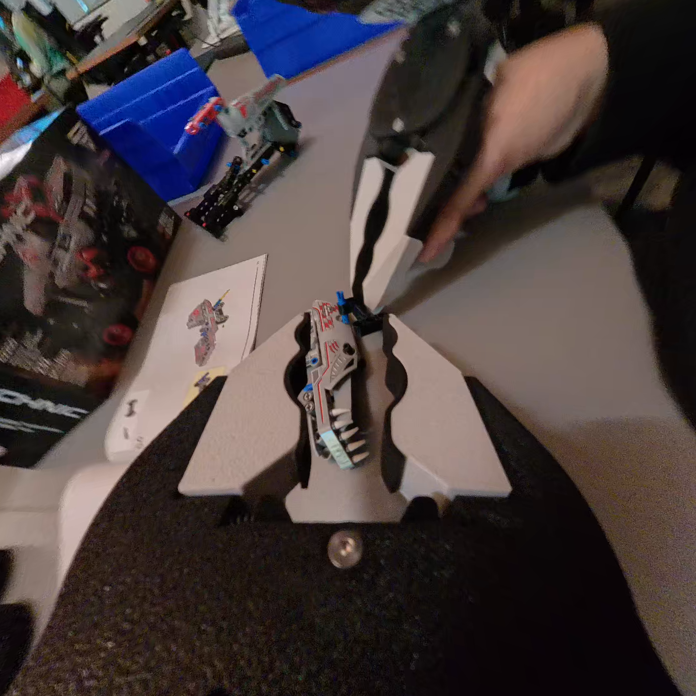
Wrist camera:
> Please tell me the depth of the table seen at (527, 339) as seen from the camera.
Roughly 7.0 in from the viewpoint.
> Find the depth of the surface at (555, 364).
The depth is 6.5 in.
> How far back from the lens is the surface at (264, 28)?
It's about 18.2 in away.
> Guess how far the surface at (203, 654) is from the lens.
About 1.5 in.
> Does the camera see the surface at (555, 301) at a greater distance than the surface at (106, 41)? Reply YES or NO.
NO
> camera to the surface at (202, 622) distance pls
It's 1.7 in away.
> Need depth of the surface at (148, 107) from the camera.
Close to 19.9 in.
